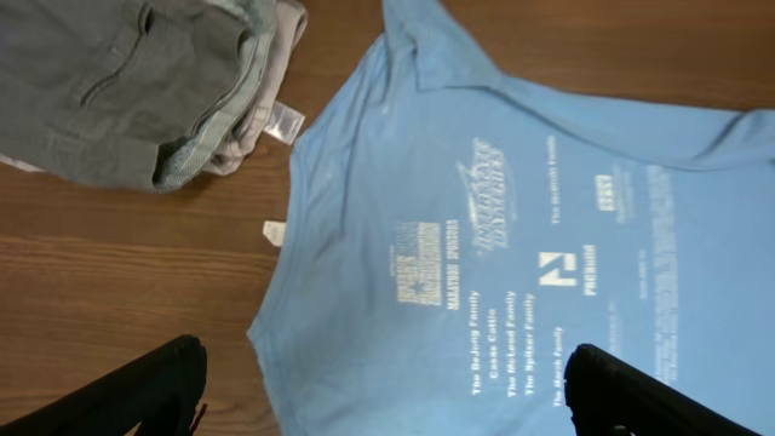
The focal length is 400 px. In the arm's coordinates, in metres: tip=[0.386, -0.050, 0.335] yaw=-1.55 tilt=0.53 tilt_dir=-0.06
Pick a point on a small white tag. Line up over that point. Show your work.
Small white tag: at (274, 231)
Going straight down, the gripper lands at: (373, 271)
Error right in the image ≈ -0.111 m
Error up in the image ≈ 0.043 m
Image right, in the arm's axes = (cos(yaw), sin(yaw)) = (cos(-1.55), sin(-1.55)) = (0.021, -1.000)
Image up, in the arm's axes = (-sin(yaw), cos(yaw)) = (1.000, 0.021)
Move = error right · image right + error up · image up = -0.111 · (0.021, -1.000) + 0.043 · (1.000, 0.021) = (0.041, 0.112) m
Goal = tip + move = (0.386, -0.050) + (0.041, 0.112) = (0.427, 0.062) m
Length of the move = √(0.041² + 0.112²) = 0.119 m
Lined up to begin with (within 0.02 m)? 0.119 ≥ 0.02, so no
